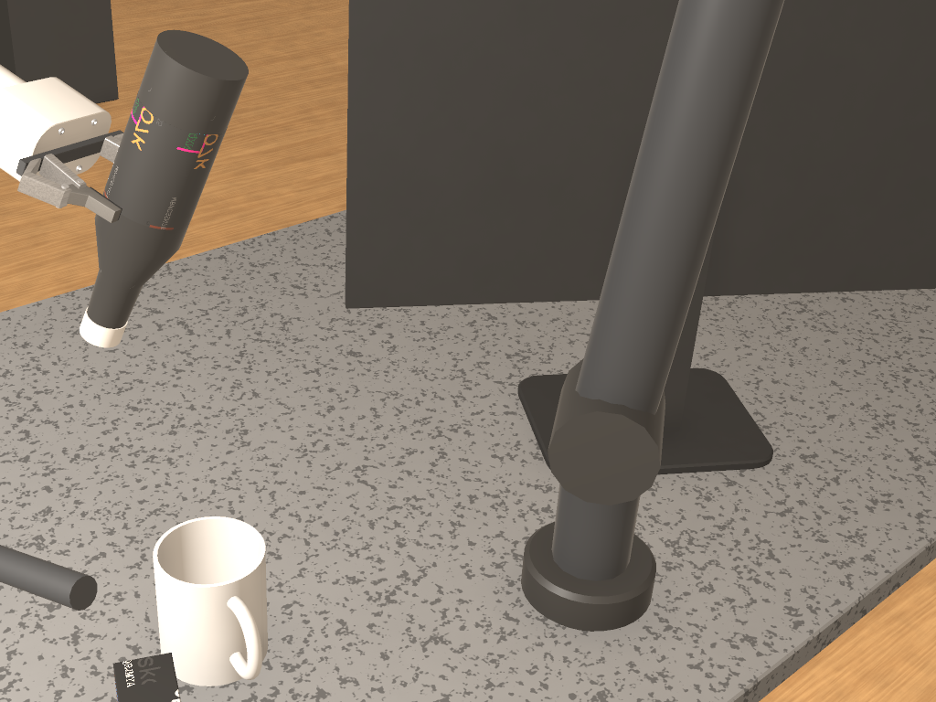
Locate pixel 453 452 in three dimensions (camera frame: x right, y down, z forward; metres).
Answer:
(-0.013, 0.094, 1.153)

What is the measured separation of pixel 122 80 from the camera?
13.281ft

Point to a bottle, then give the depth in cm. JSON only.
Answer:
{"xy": [160, 171], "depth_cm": 80.0}

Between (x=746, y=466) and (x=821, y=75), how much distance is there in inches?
14.08

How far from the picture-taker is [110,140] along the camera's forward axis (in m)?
0.875

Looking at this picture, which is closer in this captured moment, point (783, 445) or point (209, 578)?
point (209, 578)

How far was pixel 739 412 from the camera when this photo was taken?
48.23 inches

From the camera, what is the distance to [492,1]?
3.188 feet

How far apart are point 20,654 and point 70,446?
0.264 meters

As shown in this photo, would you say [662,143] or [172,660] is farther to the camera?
[172,660]

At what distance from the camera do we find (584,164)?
3.468 ft

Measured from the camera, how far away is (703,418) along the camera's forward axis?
3.977 feet

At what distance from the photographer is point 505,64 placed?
1.000 metres

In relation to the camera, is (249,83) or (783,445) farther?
(249,83)

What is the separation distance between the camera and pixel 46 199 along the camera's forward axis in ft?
2.630

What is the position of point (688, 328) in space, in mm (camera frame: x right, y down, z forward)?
(201, -20, 1130)

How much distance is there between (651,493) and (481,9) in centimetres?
44.8

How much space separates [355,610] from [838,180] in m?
0.568
